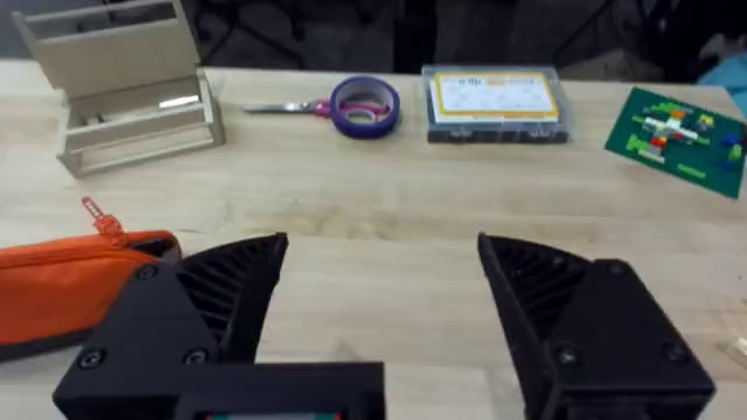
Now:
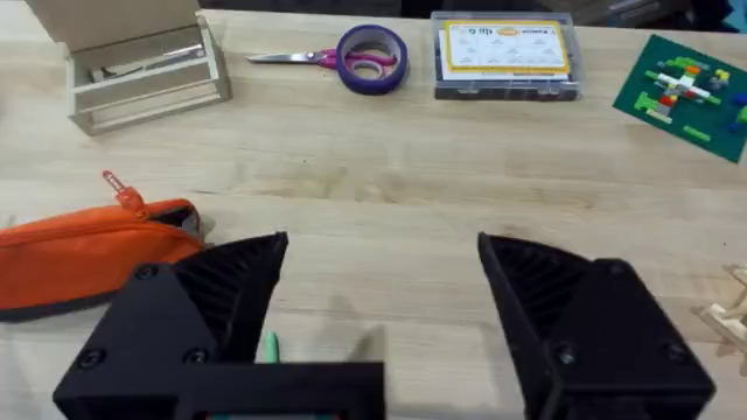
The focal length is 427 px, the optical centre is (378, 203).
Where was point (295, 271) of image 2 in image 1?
[286, 309]
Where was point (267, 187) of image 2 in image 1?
[257, 225]
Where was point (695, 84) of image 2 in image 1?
[682, 126]
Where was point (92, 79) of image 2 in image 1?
[86, 124]
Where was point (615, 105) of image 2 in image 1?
[607, 147]
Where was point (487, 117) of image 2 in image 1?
[480, 158]
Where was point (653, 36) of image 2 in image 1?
[634, 88]
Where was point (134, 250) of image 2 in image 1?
[107, 280]
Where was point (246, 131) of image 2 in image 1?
[238, 172]
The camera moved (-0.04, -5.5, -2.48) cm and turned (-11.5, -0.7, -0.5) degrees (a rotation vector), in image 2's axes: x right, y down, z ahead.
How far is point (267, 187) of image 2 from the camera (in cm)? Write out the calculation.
In image 1: (257, 225)
Lens distortion: small
Without the rotation = (257, 225) rotated by (11.5, 0.7, 0.5) degrees = (262, 138)
Disparity in y = 138 − 187 = -49 px
Pixels from centre = 138 − 203 = -65 px
Depth = (focal length × move down − pixels from centre × move ahead) / disparity = (427 × (-5.5) − (-65) × (-2.48)) / (-49) = (-2348.5 − 161.2) / (-49) = -2509.7 / (-49) = 51.2 cm
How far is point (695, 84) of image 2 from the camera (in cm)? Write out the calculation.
In image 1: (682, 126)
Lens distortion: small
Without the rotation = (682, 126) rotated by (11.5, 0.7, 0.5) degrees = (709, 35)
Disparity in y = 35 − 84 = -49 px
Pixels from centre = 35 − 203 = -168 px
Depth = (focal length × move down − pixels from centre × move ahead) / disparity = (427 × (-5.5) − (-168) × (-2.48)) / (-49) = (-2348.5 − 416.64) / (-49) = -2765.14 / (-49) = 56.4 cm
